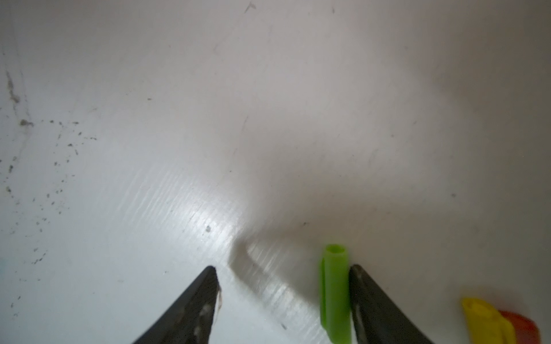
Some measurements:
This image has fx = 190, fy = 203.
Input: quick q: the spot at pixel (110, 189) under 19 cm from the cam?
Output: yes
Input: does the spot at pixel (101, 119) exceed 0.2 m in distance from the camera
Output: no
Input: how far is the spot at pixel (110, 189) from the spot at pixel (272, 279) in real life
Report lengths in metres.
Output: 0.107 m
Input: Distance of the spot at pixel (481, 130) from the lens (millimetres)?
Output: 85 mm
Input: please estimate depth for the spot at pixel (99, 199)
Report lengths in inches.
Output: 4.5 in
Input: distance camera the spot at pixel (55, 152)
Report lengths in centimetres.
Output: 11.9 cm
